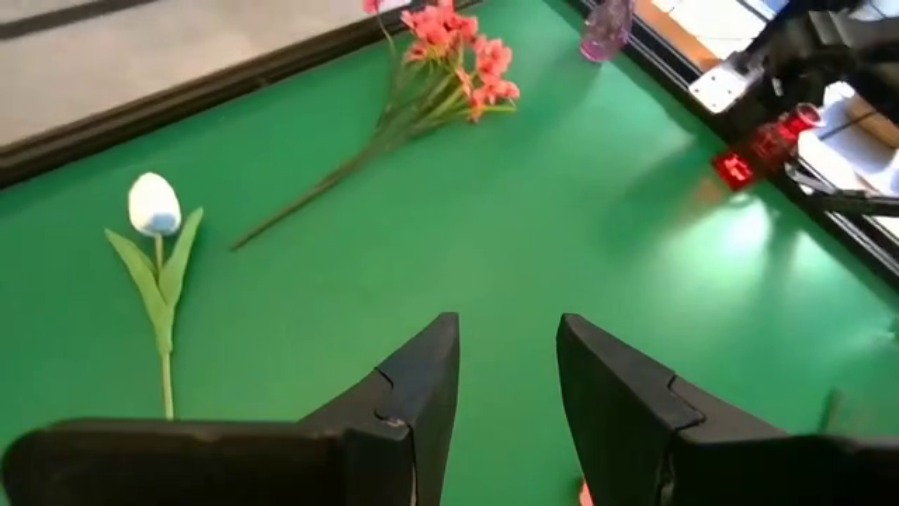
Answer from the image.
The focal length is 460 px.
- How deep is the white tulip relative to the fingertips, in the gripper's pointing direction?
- 0.240 m
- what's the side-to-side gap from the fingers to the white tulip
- left: 0.240 m
